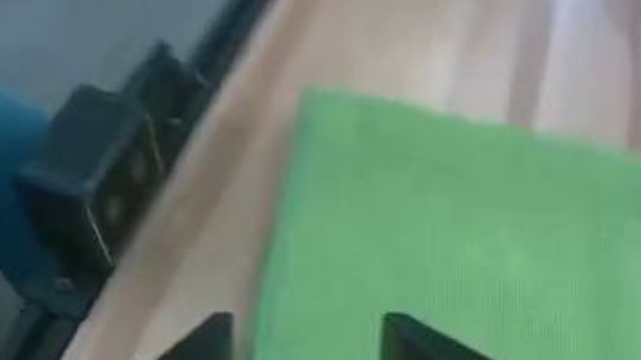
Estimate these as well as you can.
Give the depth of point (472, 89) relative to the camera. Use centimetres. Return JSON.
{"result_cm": 30.5}
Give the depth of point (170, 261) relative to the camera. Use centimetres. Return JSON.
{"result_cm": 22.0}
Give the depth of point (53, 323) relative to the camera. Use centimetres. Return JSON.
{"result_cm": 19.6}
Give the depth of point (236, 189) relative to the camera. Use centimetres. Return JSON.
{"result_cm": 24.5}
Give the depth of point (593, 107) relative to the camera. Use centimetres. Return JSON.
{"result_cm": 31.1}
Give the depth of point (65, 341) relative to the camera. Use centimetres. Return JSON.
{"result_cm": 19.4}
